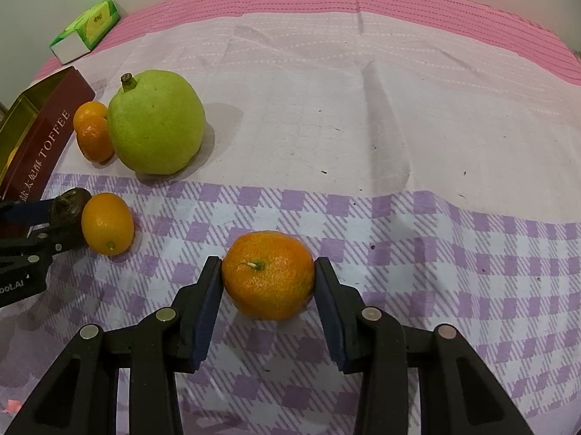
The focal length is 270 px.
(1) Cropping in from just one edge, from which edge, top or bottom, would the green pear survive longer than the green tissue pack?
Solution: top
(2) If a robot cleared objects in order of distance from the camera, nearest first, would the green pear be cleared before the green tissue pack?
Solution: yes
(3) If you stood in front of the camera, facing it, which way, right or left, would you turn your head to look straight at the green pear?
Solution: right
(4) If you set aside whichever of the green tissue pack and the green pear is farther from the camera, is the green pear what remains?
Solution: yes
